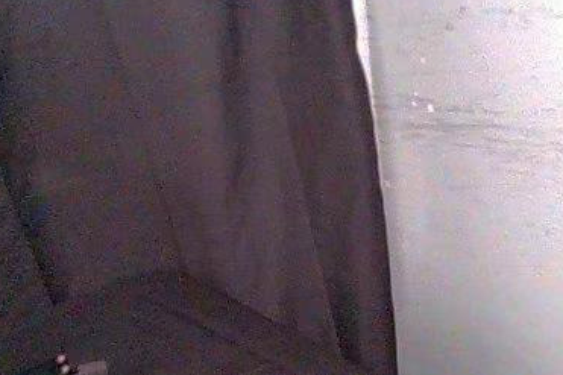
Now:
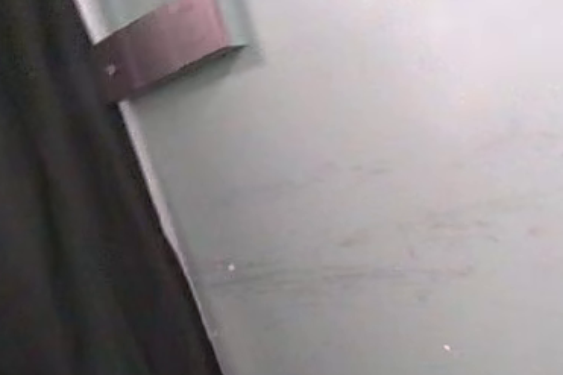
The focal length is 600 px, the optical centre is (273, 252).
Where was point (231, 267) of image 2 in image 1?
[430, 108]
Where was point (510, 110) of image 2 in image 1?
out of view
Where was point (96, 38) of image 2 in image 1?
out of view
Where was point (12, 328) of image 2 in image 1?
[174, 131]
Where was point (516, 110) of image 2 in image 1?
out of view
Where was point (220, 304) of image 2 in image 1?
[404, 151]
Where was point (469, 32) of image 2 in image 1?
out of view
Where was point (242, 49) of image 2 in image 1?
out of view
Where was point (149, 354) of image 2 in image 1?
[311, 190]
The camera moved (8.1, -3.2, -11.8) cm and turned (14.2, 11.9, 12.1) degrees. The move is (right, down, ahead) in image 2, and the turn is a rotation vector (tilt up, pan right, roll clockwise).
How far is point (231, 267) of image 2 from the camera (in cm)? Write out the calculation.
In image 1: (430, 108)
Lens distortion: small
Corrected for the turn = (430, 108) rotated by (-14.2, -11.9, -12.1) degrees = (283, 246)
Parallax in x = 283 − 231 = 52 px
Pixels from centre = 283 − 273 = 10 px
Depth = (focal length × move right − pixels from centre × move ahead) ÷ parallax = (600 × 8.1 − 10 × (-11.8)) ÷ 52 = (4860 − (-118)) ÷ 52 = 4978 ÷ 52 = 95.7 cm
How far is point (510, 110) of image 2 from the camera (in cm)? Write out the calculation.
In image 1: out of view, so can't triangulate
Depth ≈ 62.1 cm
